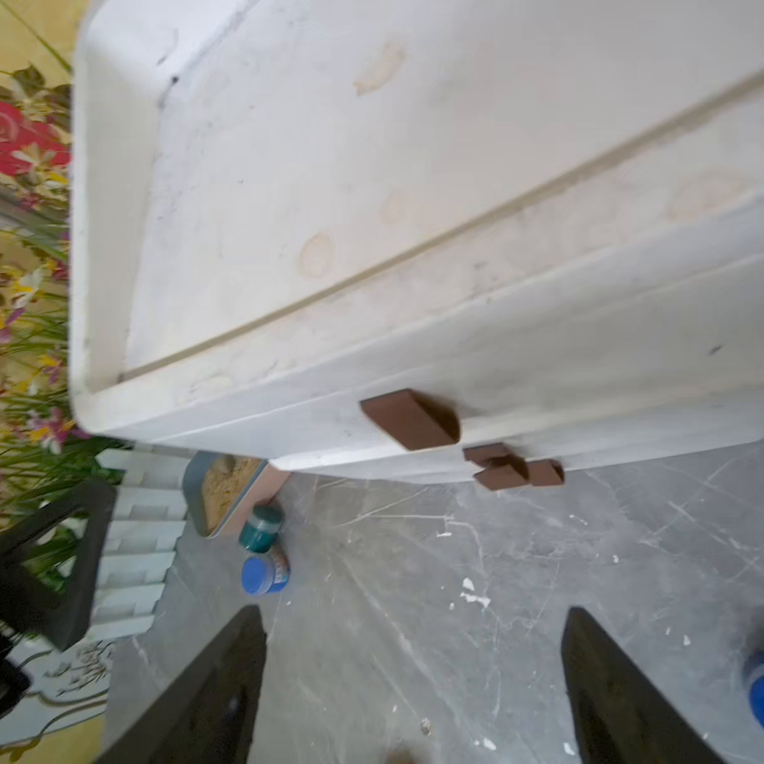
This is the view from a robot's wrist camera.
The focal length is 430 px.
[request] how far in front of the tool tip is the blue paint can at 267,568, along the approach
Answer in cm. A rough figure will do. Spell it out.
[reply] Twenty-two centimetres
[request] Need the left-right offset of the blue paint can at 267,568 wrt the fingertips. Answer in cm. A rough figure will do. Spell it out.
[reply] Left: thirteen centimetres
